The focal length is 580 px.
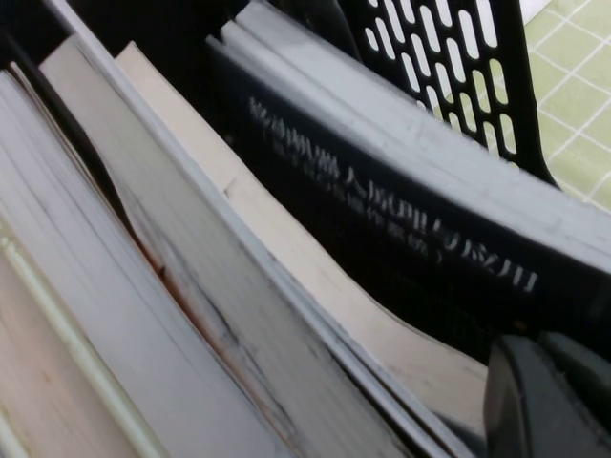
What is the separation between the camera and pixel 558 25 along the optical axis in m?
0.521

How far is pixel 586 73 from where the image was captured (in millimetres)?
491

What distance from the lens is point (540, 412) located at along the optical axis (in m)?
0.088

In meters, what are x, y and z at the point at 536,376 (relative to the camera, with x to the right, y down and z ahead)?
(0.038, 0.024, 0.098)

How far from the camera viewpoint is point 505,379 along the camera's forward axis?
99mm

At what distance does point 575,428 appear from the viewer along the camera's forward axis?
0.282 feet

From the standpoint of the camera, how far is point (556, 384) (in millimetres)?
96

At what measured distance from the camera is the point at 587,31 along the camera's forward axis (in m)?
0.514

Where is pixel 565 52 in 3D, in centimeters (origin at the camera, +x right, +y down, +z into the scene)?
(22.2, -15.7, 50.4)

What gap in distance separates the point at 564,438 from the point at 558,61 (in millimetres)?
487

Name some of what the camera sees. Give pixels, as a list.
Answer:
- perforated side wall (449,67)

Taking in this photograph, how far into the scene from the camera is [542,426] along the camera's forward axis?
3.32 inches
